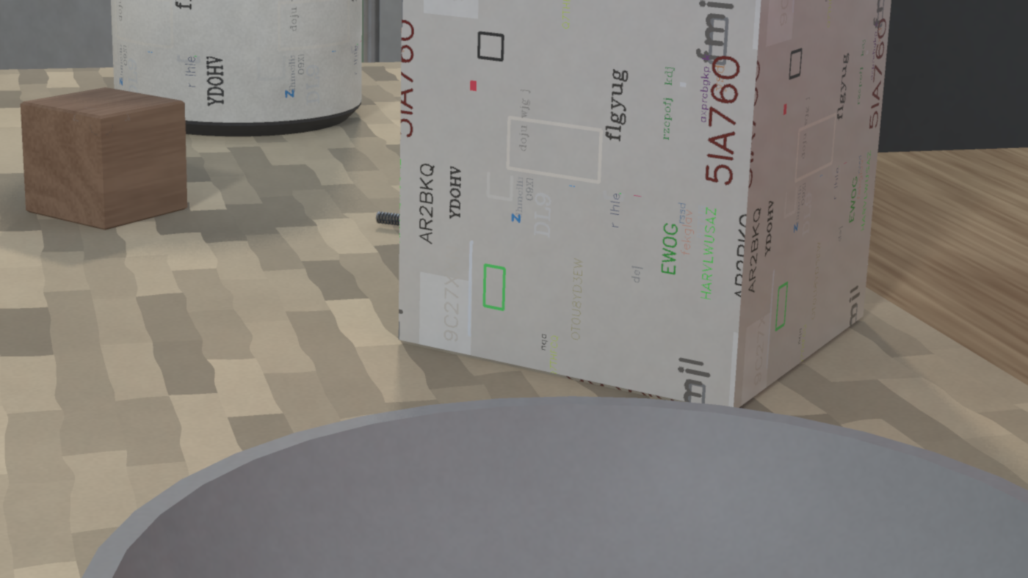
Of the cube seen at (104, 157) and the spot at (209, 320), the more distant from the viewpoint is the cube seen at (104, 157).
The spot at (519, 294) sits 31.5 centimeters from the camera.
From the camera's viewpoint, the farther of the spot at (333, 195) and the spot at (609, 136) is the spot at (333, 195).
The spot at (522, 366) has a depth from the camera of 31.9 centimeters.
